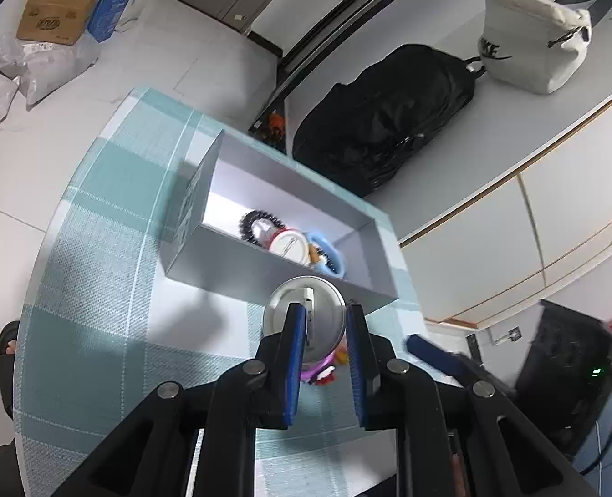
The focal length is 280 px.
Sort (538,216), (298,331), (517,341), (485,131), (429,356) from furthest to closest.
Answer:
(517,341) → (538,216) → (485,131) → (429,356) → (298,331)

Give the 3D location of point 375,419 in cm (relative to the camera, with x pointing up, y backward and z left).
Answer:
(-4.6, -6.3, -1.8)

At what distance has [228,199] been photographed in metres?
0.246

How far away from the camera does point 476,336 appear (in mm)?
1633

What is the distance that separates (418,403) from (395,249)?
1.316 ft

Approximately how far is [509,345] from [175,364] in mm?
1998

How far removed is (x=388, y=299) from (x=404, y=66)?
50.3 cm

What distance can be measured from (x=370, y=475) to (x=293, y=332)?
0.198 m

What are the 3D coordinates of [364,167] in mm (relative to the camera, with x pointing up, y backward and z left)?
(168, -556, -120)

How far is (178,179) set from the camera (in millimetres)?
219

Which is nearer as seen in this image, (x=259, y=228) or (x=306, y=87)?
(x=259, y=228)

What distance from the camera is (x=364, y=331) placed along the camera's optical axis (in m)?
0.094

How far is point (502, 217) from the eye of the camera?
527mm

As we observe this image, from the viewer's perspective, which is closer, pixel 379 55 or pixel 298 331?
pixel 298 331

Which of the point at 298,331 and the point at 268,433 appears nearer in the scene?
the point at 298,331

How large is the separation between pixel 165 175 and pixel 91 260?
10.1 cm

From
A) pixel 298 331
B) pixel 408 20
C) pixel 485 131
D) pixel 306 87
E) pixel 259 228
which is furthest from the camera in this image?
pixel 306 87

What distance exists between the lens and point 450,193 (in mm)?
491

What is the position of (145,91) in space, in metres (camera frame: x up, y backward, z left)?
(0.167, -0.231, 0.176)

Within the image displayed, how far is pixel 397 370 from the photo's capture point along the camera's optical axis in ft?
0.239

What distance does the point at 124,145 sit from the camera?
18.9 centimetres

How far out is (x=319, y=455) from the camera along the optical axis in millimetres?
169

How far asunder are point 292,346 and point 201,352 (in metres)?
0.103
